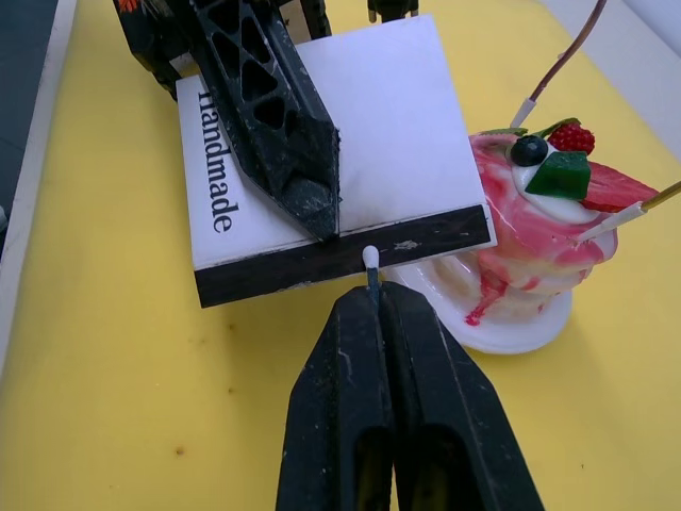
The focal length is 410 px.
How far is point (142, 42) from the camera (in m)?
0.127
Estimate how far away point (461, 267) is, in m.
0.194
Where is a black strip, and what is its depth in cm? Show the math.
Position in the image: (272, 272)
Edge pixels: (197, 289), (486, 223)
Apparent span = sqrt((486 - 197)^2 + (289 - 223)^2) = 296 px
True span ≈ 8.2 cm
Depth = focal length * true span / apparent span = 410 * 8.2 / 296 = 11.4 cm
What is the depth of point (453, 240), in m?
0.112
